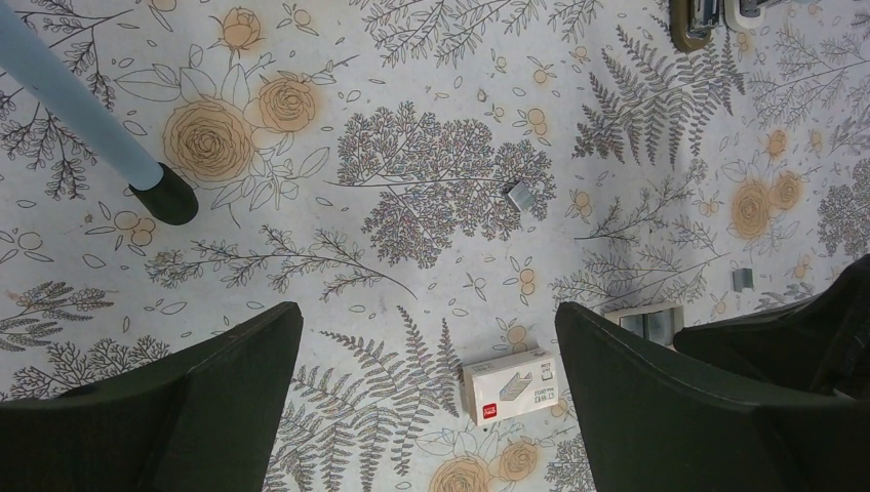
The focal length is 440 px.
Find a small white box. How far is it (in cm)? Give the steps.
Position in the image: (512, 383)
Endpoints: (466, 397), (556, 375)
Size in the image = sqrt((556 - 466)^2 + (397 - 375)^2) = 93 px
Real size: about 5.6 cm
Depth = focal length * real size / size in the image = 440 * 5.6 / 93 = 26.5 cm
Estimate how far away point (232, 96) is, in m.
0.210
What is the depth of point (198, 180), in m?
0.209
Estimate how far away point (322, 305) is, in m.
0.232
